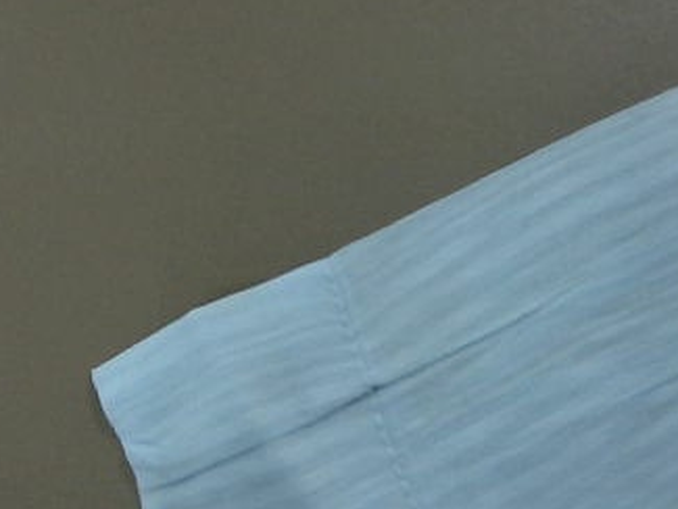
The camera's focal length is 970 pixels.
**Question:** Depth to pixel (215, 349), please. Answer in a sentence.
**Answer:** The estimated depth of pixel (215, 349) from the camera is 179 millimetres.

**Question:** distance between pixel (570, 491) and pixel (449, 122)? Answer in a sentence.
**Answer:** Pixel (570, 491) and pixel (449, 122) sit about 73 millimetres from each other.

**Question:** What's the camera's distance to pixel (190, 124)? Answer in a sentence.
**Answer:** Pixel (190, 124) has a depth from the camera of 190 millimetres.

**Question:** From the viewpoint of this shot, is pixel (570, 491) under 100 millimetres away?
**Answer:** no

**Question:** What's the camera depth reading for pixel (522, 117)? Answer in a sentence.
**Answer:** Along the camera's viewing axis, pixel (522, 117) is 194 millimetres out.

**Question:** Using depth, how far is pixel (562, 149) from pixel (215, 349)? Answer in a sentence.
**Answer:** The 3D distance between pixel (562, 149) and pixel (215, 349) comes to 78 millimetres.

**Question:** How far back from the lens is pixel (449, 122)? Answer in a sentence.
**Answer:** The scene depth at pixel (449, 122) is 193 millimetres.

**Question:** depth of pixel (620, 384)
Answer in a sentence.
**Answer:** Pixel (620, 384) lies at roughly 183 millimetres from the camera.

